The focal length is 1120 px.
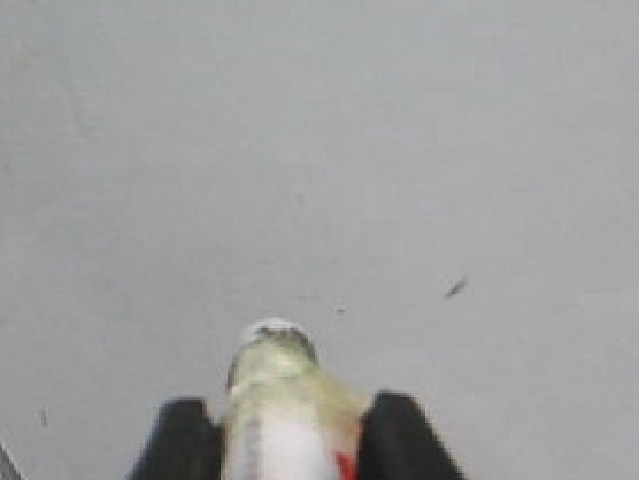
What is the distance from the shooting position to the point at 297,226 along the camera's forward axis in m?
0.288

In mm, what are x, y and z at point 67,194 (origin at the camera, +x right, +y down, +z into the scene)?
(-80, -15, 358)

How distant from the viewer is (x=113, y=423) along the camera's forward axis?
34.2cm

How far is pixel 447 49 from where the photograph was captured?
0.834 ft

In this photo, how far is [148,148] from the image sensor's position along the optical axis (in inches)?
12.98

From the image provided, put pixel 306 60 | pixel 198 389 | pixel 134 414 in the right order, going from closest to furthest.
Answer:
pixel 306 60, pixel 198 389, pixel 134 414

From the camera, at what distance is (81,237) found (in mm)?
353

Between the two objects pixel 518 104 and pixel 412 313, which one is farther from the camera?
pixel 412 313

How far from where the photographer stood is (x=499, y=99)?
0.245 m

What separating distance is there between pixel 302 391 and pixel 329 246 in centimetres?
13.8

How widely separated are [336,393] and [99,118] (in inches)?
8.36

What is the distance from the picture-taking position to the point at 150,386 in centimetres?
33.0

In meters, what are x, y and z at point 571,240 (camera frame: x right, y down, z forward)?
(0.052, 0.000, 0.233)

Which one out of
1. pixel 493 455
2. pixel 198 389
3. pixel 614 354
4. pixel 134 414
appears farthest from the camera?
pixel 134 414

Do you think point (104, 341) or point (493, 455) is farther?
point (104, 341)

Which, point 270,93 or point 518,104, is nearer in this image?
point 518,104

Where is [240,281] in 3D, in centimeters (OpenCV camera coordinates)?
(-2.1, 1.1, 30.3)

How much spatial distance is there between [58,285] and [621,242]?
19.9cm

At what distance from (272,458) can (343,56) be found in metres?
0.173

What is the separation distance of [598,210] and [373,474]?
144 millimetres

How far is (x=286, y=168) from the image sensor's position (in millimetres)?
290

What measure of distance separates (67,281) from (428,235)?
0.145 m

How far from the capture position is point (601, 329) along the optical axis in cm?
22.9
